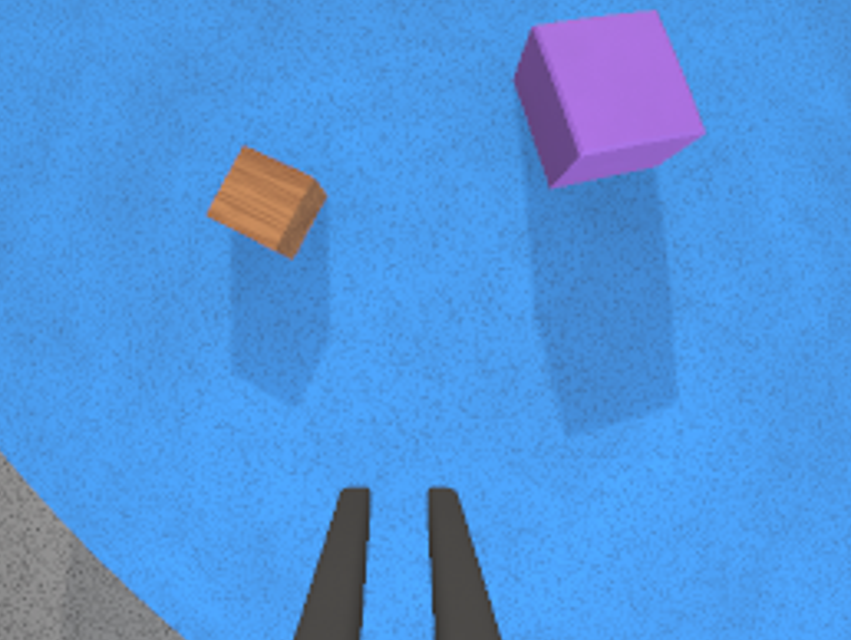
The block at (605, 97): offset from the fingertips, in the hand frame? right: 6.6 centimeters, then up: 8.6 centimeters, then forward: 9.1 centimeters
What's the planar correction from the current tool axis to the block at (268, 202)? left: 4.6 centimeters, then up: 4.7 centimeters
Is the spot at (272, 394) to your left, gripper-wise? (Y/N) Y
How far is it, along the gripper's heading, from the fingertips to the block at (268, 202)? ~10.4 centimeters
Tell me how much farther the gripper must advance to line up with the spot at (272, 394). ~11.0 centimeters
